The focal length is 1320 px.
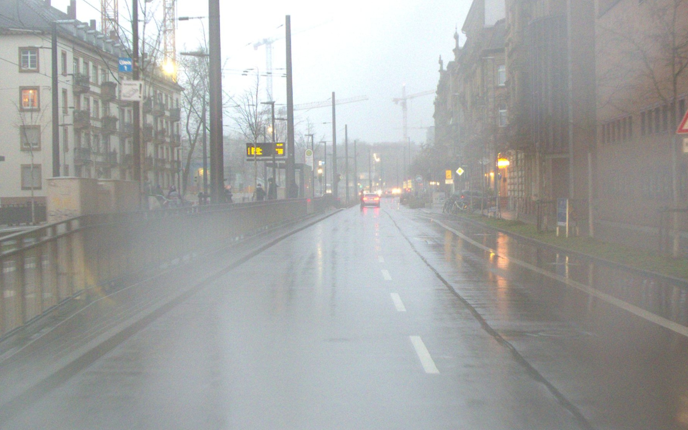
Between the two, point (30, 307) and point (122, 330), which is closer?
point (30, 307)

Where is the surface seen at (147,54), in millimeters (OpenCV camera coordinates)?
(-2937, -2376, 19677)

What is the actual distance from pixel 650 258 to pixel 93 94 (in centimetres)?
1553

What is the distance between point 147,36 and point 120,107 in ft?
3.69

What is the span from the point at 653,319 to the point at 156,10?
37.2 ft

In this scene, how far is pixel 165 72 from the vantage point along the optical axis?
1967 cm

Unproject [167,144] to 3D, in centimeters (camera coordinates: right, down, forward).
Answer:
(-265, -104, 1978)

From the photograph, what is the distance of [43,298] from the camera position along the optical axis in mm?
12342

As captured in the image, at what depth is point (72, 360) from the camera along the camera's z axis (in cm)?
1173

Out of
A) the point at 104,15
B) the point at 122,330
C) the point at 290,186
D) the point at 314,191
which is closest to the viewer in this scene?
the point at 122,330

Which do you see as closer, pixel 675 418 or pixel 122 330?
pixel 122 330

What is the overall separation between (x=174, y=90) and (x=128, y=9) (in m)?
1.37

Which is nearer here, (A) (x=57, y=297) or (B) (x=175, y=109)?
(A) (x=57, y=297)

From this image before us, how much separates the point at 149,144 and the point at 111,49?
151 centimetres

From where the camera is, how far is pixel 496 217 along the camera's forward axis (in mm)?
76459

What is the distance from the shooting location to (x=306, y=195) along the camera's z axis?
61352mm

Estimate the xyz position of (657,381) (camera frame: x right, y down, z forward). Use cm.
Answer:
(621, 328, 2620)

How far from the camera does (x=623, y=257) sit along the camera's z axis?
3165 centimetres

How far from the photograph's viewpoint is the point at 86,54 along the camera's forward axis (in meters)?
19.6

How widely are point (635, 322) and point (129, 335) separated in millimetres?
14848

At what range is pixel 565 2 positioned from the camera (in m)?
69.6

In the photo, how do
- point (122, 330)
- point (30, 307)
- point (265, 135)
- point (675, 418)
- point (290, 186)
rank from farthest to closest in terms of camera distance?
point (290, 186), point (265, 135), point (675, 418), point (122, 330), point (30, 307)

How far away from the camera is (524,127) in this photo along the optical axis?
5759 centimetres
